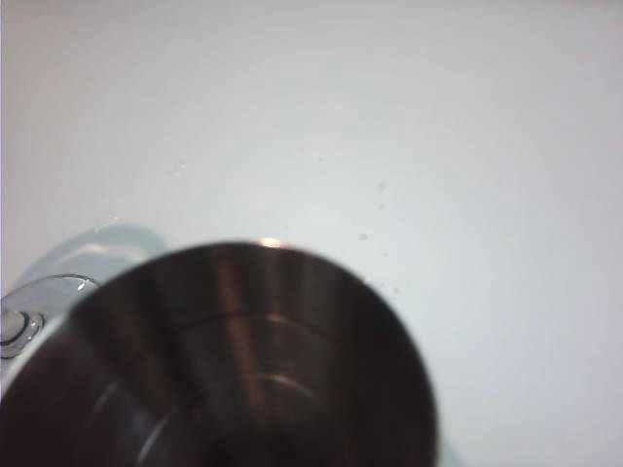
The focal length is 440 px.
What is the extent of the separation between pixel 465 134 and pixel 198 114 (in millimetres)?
168

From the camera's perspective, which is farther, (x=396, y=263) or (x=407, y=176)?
(x=407, y=176)

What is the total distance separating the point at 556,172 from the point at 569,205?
22mm

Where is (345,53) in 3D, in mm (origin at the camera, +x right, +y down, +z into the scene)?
(20, -126, 314)

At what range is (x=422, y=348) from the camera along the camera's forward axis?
0.173 m

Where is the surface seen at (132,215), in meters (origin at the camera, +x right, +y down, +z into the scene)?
(-0.099, -0.009, 0.239)

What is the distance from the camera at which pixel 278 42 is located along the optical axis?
1.098ft

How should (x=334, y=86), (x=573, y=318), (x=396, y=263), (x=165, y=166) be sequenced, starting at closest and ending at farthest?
(x=573, y=318), (x=396, y=263), (x=165, y=166), (x=334, y=86)

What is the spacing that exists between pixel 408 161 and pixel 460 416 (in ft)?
0.433

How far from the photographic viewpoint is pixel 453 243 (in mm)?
202

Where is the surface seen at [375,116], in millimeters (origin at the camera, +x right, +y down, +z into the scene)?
(35, -70, 266)

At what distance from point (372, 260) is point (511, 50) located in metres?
0.190

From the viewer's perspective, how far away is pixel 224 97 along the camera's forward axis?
0.978ft

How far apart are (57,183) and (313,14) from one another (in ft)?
0.752

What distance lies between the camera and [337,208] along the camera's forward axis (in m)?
0.224

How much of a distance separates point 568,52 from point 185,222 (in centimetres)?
25.9

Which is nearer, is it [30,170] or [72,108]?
[30,170]

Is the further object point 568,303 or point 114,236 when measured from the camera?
point 114,236

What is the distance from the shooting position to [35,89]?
335 mm

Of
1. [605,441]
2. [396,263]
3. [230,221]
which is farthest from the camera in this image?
[230,221]

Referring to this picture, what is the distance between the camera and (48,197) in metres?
0.257

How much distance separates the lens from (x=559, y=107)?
25.2 cm

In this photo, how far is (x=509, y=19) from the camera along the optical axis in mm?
315
